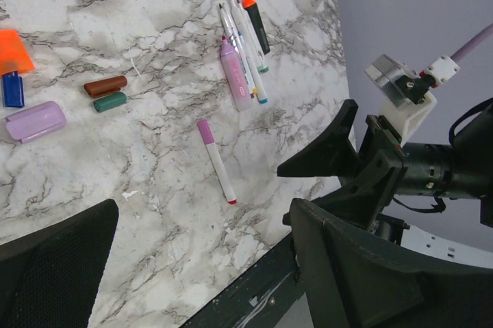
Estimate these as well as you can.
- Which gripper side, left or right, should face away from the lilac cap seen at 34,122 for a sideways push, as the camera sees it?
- Right
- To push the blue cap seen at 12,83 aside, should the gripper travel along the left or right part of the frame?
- Left
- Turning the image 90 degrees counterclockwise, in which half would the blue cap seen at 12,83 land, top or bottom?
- Bottom
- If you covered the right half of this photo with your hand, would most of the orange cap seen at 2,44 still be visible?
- Yes
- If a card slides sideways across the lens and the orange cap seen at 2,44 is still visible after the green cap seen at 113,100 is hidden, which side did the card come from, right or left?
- Right
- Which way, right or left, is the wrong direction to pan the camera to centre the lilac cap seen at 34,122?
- Right
